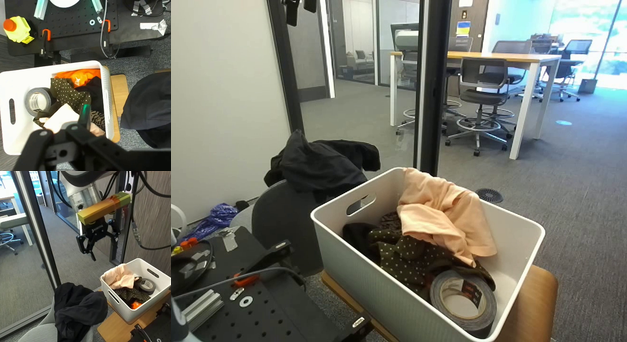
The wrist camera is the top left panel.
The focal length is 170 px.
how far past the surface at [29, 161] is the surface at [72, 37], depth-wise 560 mm.
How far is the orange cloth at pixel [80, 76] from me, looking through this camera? 645 mm.
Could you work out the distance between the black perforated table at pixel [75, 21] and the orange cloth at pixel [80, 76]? 197 mm.
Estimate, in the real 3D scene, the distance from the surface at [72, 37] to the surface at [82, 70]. 124 mm.
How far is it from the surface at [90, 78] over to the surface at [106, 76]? 71 mm.
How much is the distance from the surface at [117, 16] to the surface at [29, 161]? 593 mm.
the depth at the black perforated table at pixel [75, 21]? 638 mm.
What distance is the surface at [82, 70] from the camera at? 647 mm.
